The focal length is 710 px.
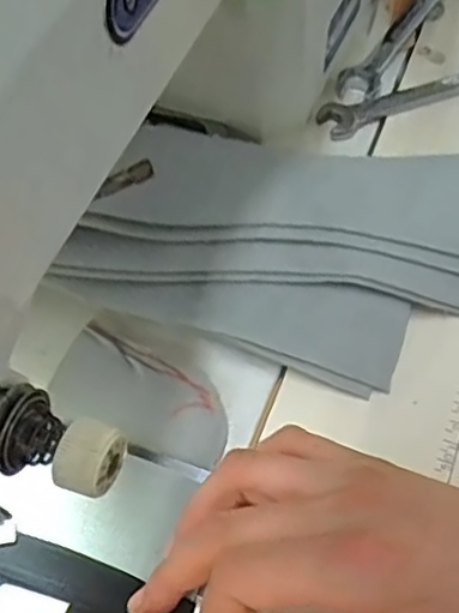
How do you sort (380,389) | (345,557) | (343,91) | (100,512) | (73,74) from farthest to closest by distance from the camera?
(343,91) > (380,389) > (100,512) > (345,557) > (73,74)

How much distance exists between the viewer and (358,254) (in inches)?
13.01

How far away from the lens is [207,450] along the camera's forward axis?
30.5 cm

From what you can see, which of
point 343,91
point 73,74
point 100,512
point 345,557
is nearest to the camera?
point 73,74

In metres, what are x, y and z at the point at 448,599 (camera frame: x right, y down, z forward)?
(0.072, 0.096, 0.217)

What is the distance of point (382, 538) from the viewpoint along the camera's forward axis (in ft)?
0.721

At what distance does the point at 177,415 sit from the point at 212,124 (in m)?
0.167

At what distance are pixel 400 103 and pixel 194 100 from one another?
11.6 centimetres

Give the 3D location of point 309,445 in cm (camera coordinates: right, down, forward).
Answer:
(3.2, 5.5, 27.3)

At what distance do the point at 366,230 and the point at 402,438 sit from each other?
0.098 meters

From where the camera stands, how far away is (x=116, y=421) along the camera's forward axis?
0.314 metres

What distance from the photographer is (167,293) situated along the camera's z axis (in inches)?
13.16

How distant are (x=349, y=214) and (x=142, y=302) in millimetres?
105

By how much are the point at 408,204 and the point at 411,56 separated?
12.8cm

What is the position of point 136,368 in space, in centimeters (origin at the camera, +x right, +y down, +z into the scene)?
(-4.3, 2.9, 32.8)

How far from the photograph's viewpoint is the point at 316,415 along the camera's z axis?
0.317 metres

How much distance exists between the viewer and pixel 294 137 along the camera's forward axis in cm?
40.0

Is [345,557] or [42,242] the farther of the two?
[345,557]

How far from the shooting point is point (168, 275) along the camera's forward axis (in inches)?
13.22

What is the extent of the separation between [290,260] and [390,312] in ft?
0.174

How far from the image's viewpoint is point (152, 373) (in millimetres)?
327

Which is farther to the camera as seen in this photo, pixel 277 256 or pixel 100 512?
pixel 277 256

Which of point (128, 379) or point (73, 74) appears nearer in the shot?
point (73, 74)
